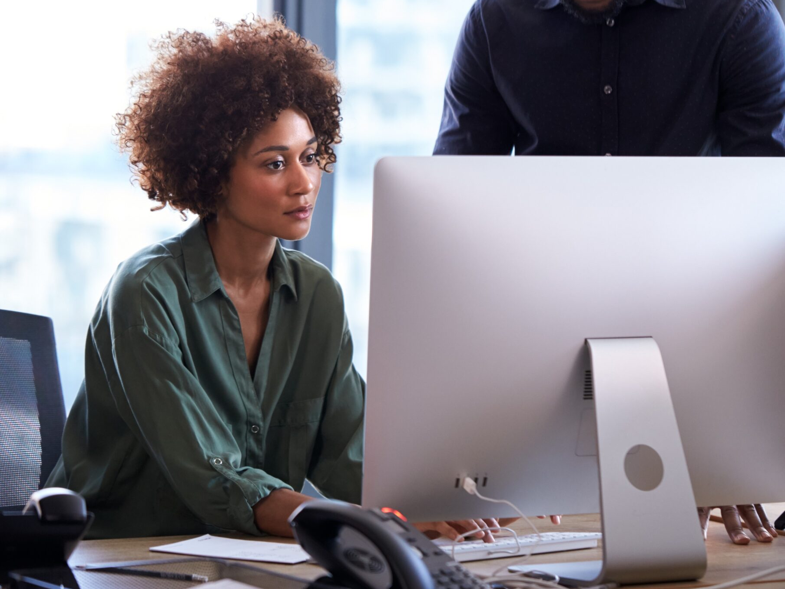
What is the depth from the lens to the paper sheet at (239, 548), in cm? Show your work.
Edge pixels: (152, 547), (306, 561)
Actual size parallel to the image plane ≈ 19.6 cm
Size in pixels = √((306 - 152)² + (561 - 547)²) = 155 px
Focal length ≈ 2370 px
Distance = focal length × actual size / size in pixels = 2370 × 19.6 / 155 = 299.7 cm
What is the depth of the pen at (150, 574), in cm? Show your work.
Edge pixels: (77, 566), (208, 580)
Actual size parallel to the image plane ≈ 15.4 cm
Size in pixels = √((208 - 77)² + (580 - 566)²) = 132 px
Distance = focal length × actual size / size in pixels = 2370 × 15.4 / 132 = 276.5 cm
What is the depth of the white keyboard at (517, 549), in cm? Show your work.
Edge pixels: (441, 550), (600, 538)
Actual size parallel to the image plane ≈ 20.3 cm
Size in pixels = √((600 - 441)² + (550 - 538)²) = 159 px
Distance = focal length × actual size / size in pixels = 2370 × 20.3 / 159 = 302.6 cm
